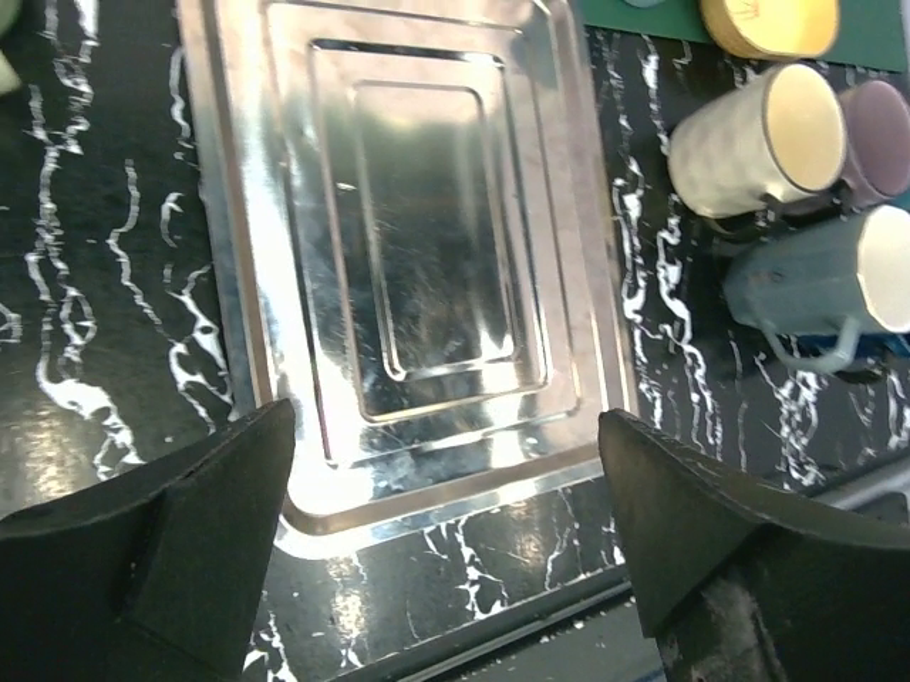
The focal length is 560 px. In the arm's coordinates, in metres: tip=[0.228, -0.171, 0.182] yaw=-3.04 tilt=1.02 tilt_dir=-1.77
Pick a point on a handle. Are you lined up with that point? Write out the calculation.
Handle: pixel (839, 358)
Spot straight below the gripper: (315, 402)
Gap right in the picture ≈ 0.308 m
Gap up in the picture ≈ 0.032 m
Picture right, in the arm's axes = (cos(yaw), sin(yaw)) = (cos(-3.04), sin(-3.04)) = (-0.995, -0.101)
Picture up, in the arm's axes = (-sin(yaw), cos(yaw)) = (0.101, -0.995)
Move = gap right * picture right + gap up * picture up = 0.308 * (-0.995, -0.101) + 0.032 * (0.101, -0.995) = (-0.303, -0.063) m
Goal = tip + move = (0.228, -0.171) + (-0.303, -0.063) = (-0.075, -0.234) m
Distance to move = sqrt((-0.303)^2 + (-0.063)^2) = 0.309 m
Lined up (within 0.02 m)? 0.309 >= 0.02, so no
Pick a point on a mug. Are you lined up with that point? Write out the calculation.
Mug: pixel (832, 277)
Spot straight below the gripper: (315, 402)
Gap right in the picture ≈ 0.307 m
Gap up in the picture ≈ 0.084 m
Picture right, in the arm's axes = (cos(yaw), sin(yaw)) = (cos(-3.04), sin(-3.04)) = (-0.995, -0.101)
Picture up, in the arm's axes = (-sin(yaw), cos(yaw)) = (0.101, -0.995)
Move = gap right * picture right + gap up * picture up = 0.307 * (-0.995, -0.101) + 0.084 * (0.101, -0.995) = (-0.297, -0.115) m
Goal = tip + move = (0.228, -0.171) + (-0.297, -0.115) = (-0.069, -0.286) m
Distance to move = sqrt((-0.297)^2 + (-0.115)^2) = 0.318 m
Lined up (within 0.02 m)? 0.318 >= 0.02, so no
